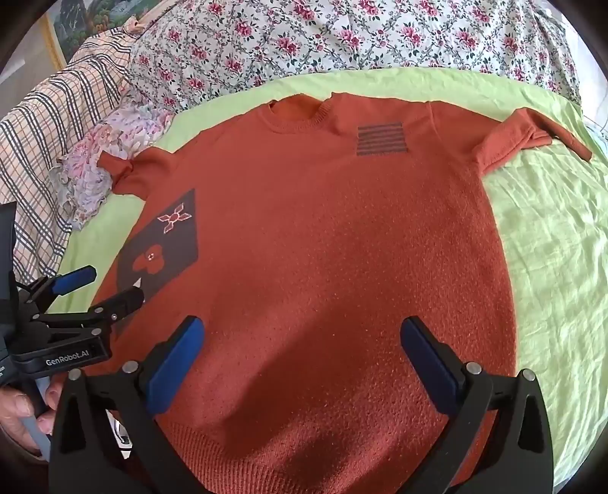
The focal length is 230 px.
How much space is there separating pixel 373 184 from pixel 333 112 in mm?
187

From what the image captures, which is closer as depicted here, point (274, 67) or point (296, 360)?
point (296, 360)

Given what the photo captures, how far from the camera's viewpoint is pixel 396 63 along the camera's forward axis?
0.378 meters

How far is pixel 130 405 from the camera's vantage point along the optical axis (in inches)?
1.71

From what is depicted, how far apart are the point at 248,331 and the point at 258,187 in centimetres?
18.2

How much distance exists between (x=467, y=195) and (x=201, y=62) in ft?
2.182

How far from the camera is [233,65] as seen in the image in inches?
17.04

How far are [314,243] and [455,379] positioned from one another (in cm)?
16.6

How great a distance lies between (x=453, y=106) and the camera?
277mm

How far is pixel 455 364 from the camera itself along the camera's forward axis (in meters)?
0.064

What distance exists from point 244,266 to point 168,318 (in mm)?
93

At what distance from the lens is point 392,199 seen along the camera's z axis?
21.4 cm

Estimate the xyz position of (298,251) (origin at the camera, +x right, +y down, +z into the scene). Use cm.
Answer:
(-0.2, 0.0, 20.9)

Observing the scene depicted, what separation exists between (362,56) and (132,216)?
0.606 metres

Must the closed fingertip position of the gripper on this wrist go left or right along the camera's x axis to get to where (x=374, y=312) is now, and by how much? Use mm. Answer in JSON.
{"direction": "right", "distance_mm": 50}

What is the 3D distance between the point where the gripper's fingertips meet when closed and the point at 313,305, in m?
0.045

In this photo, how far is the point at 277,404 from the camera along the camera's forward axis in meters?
0.131

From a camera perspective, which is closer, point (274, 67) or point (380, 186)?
point (380, 186)

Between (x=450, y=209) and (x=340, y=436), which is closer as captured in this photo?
(x=340, y=436)

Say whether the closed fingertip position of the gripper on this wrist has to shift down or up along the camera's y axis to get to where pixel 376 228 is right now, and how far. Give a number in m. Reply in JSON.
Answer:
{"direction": "up", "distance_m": 0.057}

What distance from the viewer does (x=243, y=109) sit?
1.517 ft

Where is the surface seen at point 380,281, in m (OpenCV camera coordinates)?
(0.059, 0.023, 0.166)

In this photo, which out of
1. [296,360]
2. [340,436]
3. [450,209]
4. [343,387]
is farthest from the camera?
[450,209]

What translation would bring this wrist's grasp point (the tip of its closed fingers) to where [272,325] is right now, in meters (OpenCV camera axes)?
(-0.022, 0.019, 0.040)

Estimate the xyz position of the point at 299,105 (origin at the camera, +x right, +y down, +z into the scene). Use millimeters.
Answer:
(-2, -263, 367)

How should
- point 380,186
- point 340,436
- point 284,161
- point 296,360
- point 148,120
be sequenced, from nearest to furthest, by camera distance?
1. point 340,436
2. point 296,360
3. point 380,186
4. point 284,161
5. point 148,120

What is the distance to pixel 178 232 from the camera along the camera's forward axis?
27.4cm
